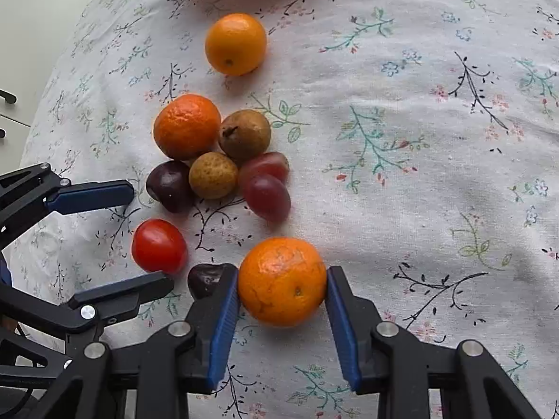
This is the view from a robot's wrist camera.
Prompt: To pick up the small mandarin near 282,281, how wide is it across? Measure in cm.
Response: 3.5 cm

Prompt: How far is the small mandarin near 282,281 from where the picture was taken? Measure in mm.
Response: 106 mm

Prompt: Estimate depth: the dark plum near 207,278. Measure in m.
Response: 0.135 m

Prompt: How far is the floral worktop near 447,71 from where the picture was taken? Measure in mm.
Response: 128 mm

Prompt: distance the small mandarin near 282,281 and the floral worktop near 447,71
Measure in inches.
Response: 5.4 in

